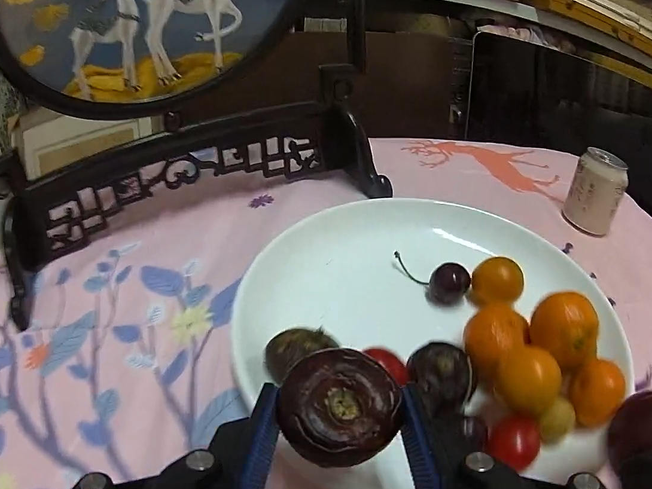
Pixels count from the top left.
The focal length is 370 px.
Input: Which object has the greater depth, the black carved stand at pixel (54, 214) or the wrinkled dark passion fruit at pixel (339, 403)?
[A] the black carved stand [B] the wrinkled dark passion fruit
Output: A
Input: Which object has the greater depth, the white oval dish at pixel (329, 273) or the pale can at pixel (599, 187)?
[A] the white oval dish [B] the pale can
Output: B
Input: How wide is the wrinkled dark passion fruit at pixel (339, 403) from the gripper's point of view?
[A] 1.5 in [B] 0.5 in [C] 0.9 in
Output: A
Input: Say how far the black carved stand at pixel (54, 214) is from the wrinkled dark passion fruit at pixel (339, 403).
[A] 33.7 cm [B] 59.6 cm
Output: A
